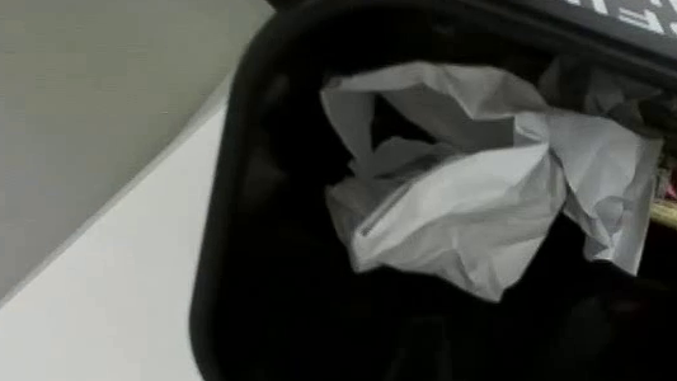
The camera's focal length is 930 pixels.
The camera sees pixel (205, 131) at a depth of thirty-nine centimetres.
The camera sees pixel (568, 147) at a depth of twenty-eight centimetres.
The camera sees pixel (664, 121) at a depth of thirty-three centimetres.
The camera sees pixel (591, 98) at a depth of thirty-one centimetres.
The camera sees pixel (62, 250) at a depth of forty-four centimetres.
